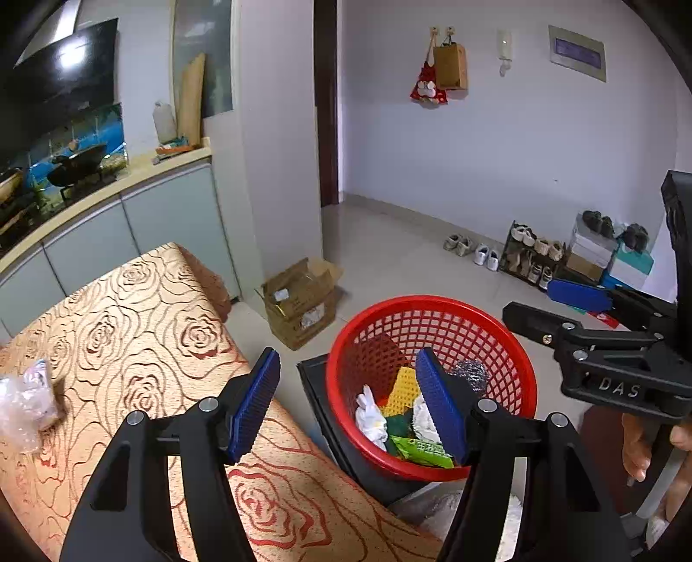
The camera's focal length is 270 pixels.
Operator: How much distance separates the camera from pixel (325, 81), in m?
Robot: Around 1.648 meters.
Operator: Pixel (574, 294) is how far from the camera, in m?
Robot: Around 0.149 meters.
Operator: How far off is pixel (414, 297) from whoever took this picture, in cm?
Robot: Around 29.7 centimeters.
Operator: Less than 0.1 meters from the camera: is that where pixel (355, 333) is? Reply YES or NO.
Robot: NO.
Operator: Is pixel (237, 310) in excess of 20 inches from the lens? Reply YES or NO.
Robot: YES.
